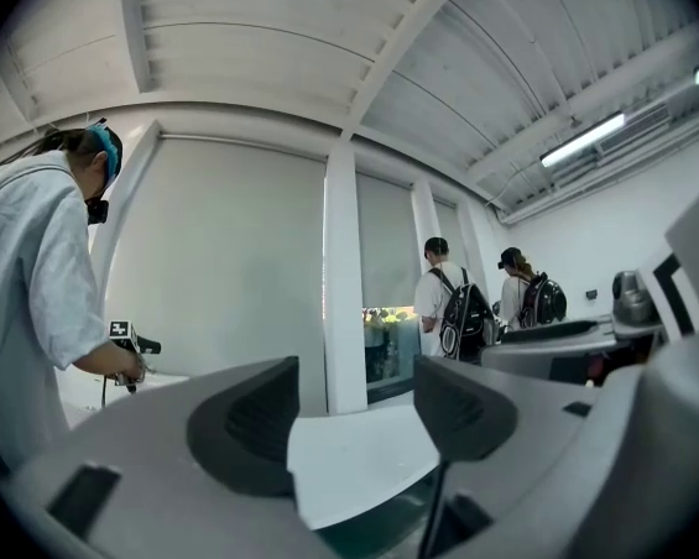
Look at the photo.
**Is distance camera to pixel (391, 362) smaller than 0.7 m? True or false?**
false

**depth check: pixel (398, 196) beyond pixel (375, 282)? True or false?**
true

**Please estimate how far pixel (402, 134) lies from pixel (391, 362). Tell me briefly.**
My estimate is 2.2 m.

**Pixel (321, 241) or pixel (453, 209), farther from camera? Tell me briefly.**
Pixel (453, 209), I'd say.

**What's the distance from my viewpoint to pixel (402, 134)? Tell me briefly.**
1.5 m.

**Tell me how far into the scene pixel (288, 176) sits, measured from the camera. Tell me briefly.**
That's 1.4 m.

